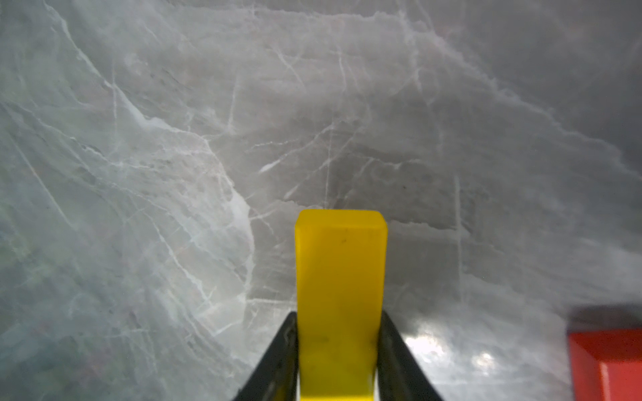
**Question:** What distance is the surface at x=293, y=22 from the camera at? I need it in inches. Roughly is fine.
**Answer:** About 4 inches from the camera.

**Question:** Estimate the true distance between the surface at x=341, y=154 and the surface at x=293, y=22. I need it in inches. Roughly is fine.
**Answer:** 2 inches

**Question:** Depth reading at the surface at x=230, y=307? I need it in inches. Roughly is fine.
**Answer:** 5 inches from the camera.

